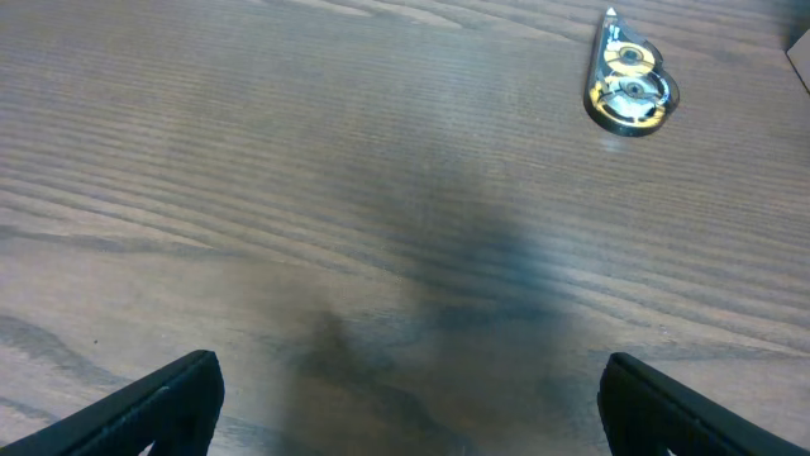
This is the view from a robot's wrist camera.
- check: width of the tape roller < 30 mm? Return JSON.
- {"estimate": false}
- Quick one: depth of the tape roller (millimeters)? Return JSON.
- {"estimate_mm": 224}
